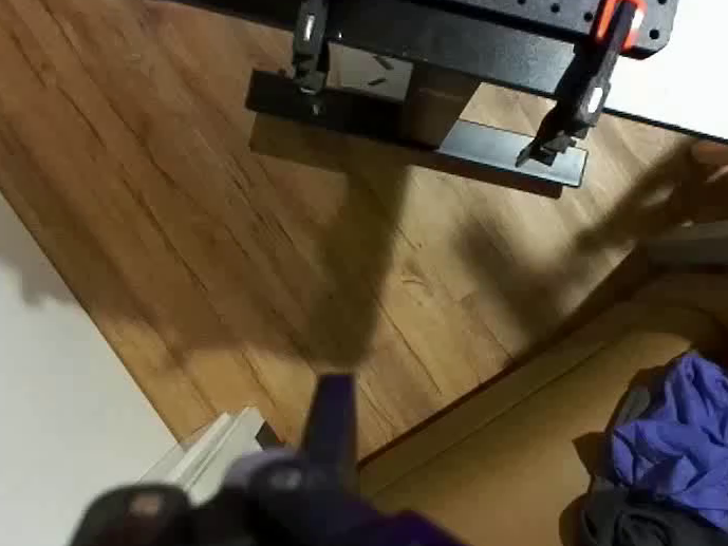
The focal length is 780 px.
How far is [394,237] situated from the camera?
138.3cm

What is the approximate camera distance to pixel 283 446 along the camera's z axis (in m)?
1.396

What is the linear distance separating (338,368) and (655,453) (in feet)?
2.159

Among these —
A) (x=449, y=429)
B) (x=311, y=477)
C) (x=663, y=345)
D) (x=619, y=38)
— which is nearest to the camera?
(x=311, y=477)

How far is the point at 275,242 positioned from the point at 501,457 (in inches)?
23.52

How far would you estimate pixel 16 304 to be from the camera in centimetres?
116.6

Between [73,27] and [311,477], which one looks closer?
[311,477]

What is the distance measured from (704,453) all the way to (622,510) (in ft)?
0.380

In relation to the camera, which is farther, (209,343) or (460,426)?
(209,343)

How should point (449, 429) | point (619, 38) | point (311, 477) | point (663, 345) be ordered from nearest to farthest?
point (311, 477) < point (619, 38) < point (663, 345) < point (449, 429)

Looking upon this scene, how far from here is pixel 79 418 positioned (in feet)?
3.610

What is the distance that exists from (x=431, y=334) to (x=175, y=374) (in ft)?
1.514

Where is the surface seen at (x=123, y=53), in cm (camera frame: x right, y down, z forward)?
(-40.9, -37.4, 138.5)

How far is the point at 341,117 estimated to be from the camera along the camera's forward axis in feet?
4.101

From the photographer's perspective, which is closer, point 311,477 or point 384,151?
point 311,477

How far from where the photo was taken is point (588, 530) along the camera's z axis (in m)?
0.901

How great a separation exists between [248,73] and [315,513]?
1.335 metres

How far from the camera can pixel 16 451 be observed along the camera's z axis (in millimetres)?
906

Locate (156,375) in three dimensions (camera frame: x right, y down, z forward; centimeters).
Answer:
(-36.6, 18.4, 139.8)

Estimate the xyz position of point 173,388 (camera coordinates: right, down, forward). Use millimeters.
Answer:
(-337, 207, 1399)

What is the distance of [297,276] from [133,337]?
308mm

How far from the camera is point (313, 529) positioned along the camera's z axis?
101mm

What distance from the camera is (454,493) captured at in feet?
3.247
